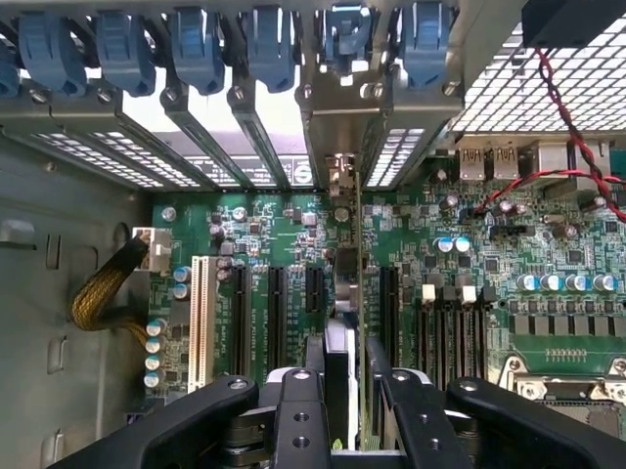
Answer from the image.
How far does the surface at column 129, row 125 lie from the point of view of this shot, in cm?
around 12.4 cm
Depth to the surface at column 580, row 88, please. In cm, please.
around 13.8 cm
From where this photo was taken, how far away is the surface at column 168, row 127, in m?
around 0.129 m
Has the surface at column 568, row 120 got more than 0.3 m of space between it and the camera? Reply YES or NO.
NO
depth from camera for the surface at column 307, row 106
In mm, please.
around 114 mm
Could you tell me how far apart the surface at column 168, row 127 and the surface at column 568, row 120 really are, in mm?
around 122 mm
